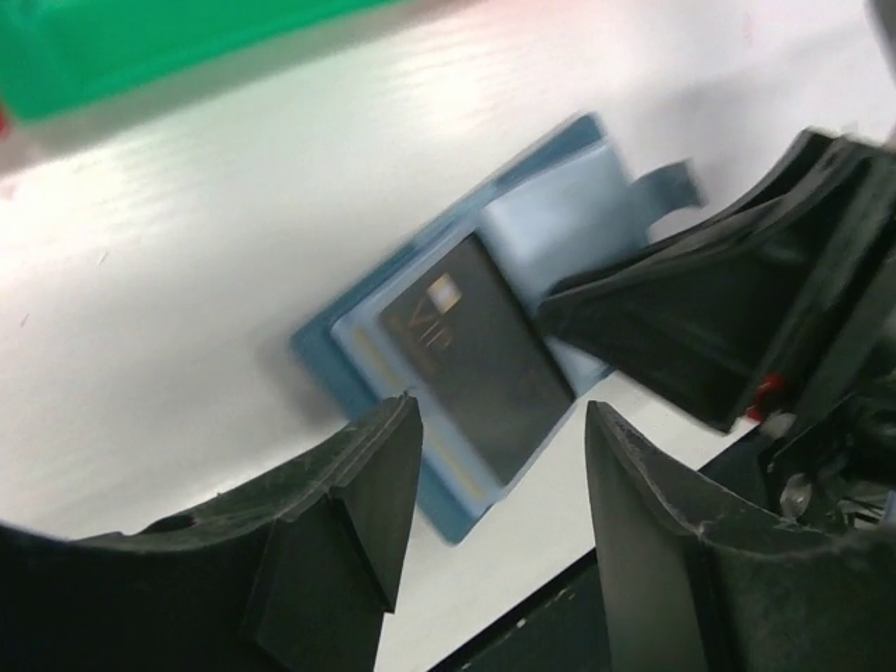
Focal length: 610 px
From the tips of the fingers, how far is it to the black VIP card? [mm] Return JSON.
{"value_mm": 78}
